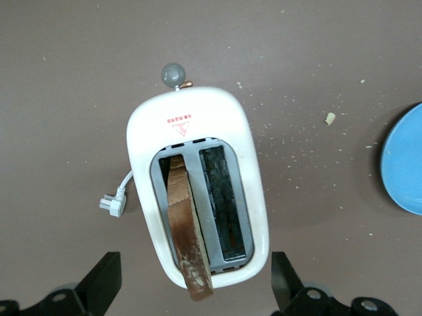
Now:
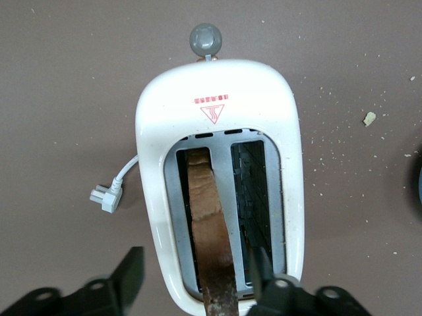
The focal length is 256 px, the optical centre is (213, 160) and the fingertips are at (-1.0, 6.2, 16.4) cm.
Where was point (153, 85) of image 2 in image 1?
[137, 111]
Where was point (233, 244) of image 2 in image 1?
[210, 228]
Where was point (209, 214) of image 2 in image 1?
[180, 200]
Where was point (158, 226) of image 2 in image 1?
[150, 217]
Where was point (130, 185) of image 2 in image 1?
[132, 193]
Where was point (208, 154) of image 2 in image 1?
[183, 159]
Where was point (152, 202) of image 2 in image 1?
[144, 199]
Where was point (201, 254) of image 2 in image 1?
[172, 226]
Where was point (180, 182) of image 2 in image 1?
[164, 182]
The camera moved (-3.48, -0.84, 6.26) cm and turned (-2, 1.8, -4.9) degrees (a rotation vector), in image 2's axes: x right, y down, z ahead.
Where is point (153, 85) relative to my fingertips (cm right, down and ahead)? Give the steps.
Match in image 1: (137, 111)
Lens distortion: small
Without the rotation = (137, 111) rotated by (2, -1.8, 4.9) degrees = (132, 94)
Shift in x = 132 − 153 = -21 px
Pixels from centre = 132 − 213 = -81 px
Depth = (focal length × move right − pixels from centre × move ahead) / shift = (256 × (-3.48) − (-81) × 6.26) / (-21) = (-890.88 − (-507.06)) / (-21) = -383.82 / (-21) = 18.3 cm
Right of the camera = (x − centre x) × depth / focal length = (153 − 213) × 18.3 / 256 = -4.3 cm
Down from the camera = (y − centre y) × depth / focal length = (85 − 160) × 18.3 / 256 = -5.4 cm
Offset = (right, down, depth) − fingertips = (-4.3, -5.4, 18.3) − (-1.0, 6.2, 16.4) = (-3.3, -11.6, 1.9) cm
Between the fingers? no
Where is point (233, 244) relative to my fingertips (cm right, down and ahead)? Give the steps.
Match in image 1: (210, 228)
Lens distortion: small
Without the rotation = (210, 228) rotated by (2, -1.8, 4.9) degrees = (197, 218)
Shift in x = 197 − 233 = -36 px
Pixels from centre = 197 − 213 = -16 px
Depth = (focal length × move right − pixels from centre × move ahead) / shift = (256 × (-3.48) − (-16) × 6.26) / (-36) = (-890.88 − (-100.16)) / (-36) = -790.72 / (-36) = 22.0 cm
Right of the camera = (x − centre x) × depth / focal length = (233 − 213) × 22.0 / 256 = 1.7 cm
Down from the camera = (y − centre y) × depth / focal length = (244 − 160) × 22.0 / 256 = 7.2 cm
Offset = (right, down, depth) − fingertips = (1.7, 7.2, 22.0) − (-1.0, 6.2, 16.4) = (2.7, 1.0, 5.6) cm
Between the fingers? no
